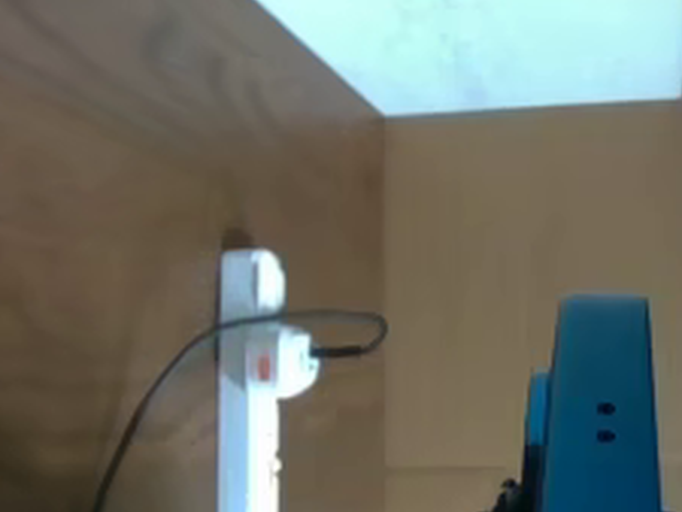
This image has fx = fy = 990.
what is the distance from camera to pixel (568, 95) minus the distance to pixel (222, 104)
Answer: Roughly 12.3 in.
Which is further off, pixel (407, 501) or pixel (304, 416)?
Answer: Pixel (407, 501).
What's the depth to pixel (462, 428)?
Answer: Roughly 43.6 in.
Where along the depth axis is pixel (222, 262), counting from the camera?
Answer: Roughly 30.0 in.
